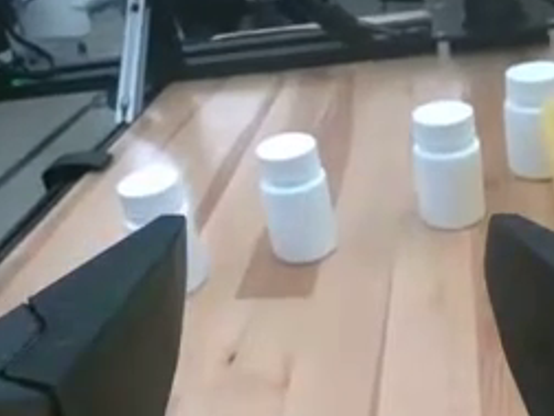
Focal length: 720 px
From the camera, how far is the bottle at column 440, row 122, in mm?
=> 410 millimetres
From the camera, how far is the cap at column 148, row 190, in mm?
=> 396 millimetres
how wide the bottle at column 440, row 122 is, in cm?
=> 3.8 centimetres
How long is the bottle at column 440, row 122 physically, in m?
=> 0.076 metres
